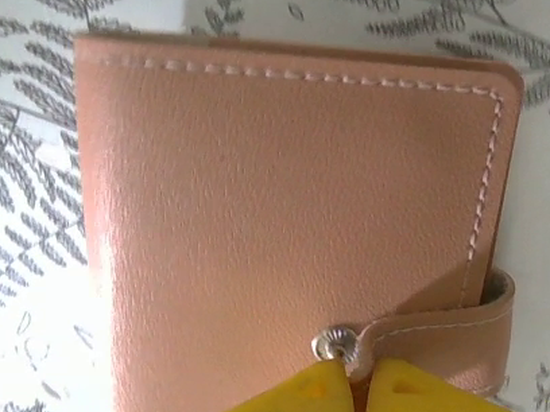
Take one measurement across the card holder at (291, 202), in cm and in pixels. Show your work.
Actual size ≈ 7.3 cm
Edge pixels: (89, 257), (492, 247)
Apparent size = √((492 − 89)² + (257 − 247)²) = 403 px
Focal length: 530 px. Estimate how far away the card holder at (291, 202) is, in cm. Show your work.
Distance = focal length × actual size / apparent size = 530 × 7.3 / 403 = 9.6 cm
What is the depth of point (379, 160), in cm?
8.8
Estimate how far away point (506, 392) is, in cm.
12.2
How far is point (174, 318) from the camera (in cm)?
9.8
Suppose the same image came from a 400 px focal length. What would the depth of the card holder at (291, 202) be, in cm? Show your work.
Distance = focal length × actual size / apparent size = 400 × 7.3 / 403 = 7.2 cm
